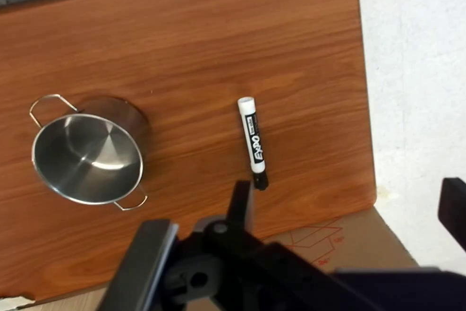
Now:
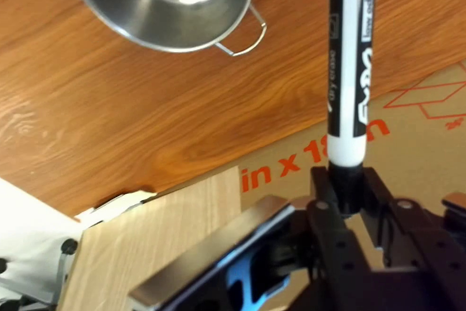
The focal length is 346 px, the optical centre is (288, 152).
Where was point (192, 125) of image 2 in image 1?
[86, 246]
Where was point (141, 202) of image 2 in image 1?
[17, 307]
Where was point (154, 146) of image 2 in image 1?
[48, 259]
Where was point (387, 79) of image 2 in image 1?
hidden
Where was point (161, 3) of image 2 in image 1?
[88, 166]
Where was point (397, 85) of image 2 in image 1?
hidden
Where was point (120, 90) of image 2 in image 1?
[36, 213]
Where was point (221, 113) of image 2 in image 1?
[112, 241]
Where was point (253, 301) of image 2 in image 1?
out of view
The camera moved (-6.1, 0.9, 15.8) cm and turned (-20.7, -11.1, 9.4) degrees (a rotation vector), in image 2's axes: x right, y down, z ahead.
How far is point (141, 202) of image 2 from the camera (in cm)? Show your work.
In image 1: (17, 307)
Lens distortion: small
Without the rotation = (17, 307) rotated by (20.7, 11.1, -9.4) degrees = (144, 193)
Parallax in y = 193 - 202 = -9 px, too small to triangulate
Depth by eye ≈ 40.7 cm
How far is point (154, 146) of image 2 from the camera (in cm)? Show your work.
In image 1: (48, 259)
Lens distortion: small
Without the rotation = (48, 259) rotated by (20.7, 11.1, -9.4) degrees = (154, 154)
Parallax in y = 154 - 146 = 8 px, too small to triangulate
Depth by eye ≈ 35.3 cm
